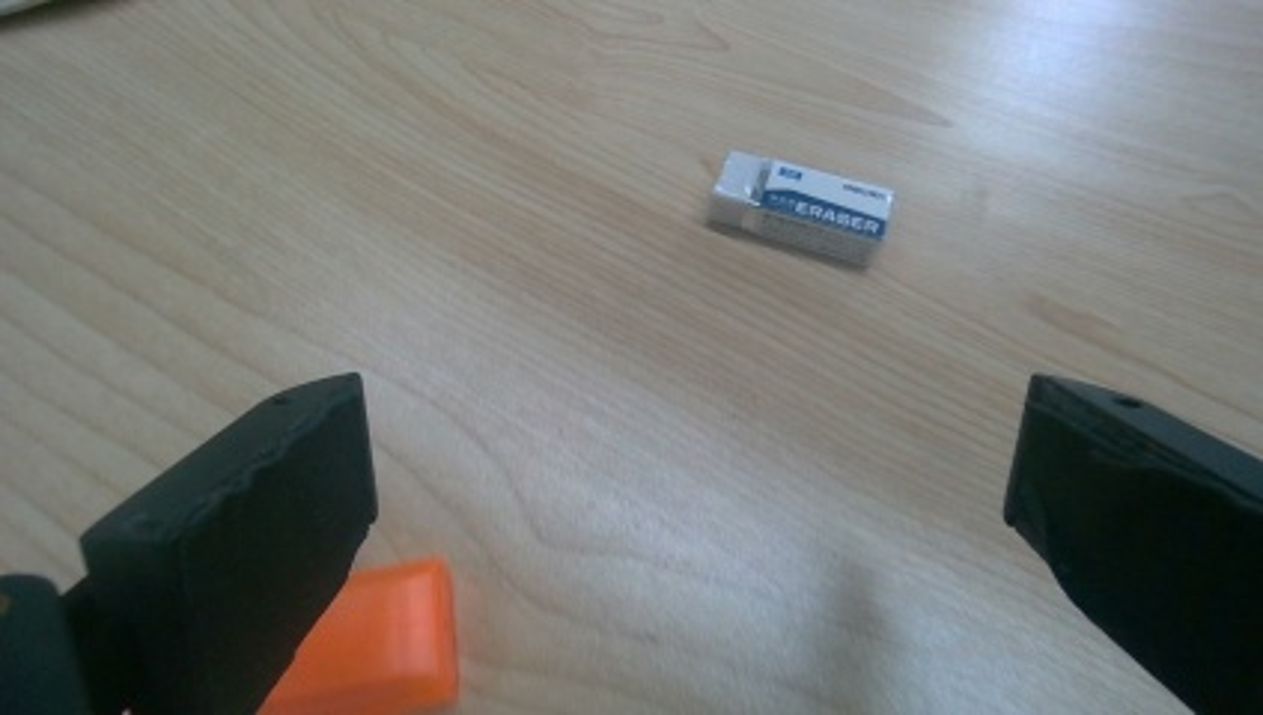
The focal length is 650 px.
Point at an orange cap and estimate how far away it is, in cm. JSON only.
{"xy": [373, 662], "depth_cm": 10.6}
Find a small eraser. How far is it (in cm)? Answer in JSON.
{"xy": [817, 213], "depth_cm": 15.7}
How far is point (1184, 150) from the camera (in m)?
0.183
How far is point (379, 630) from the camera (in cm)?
10.8
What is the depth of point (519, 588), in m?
0.125
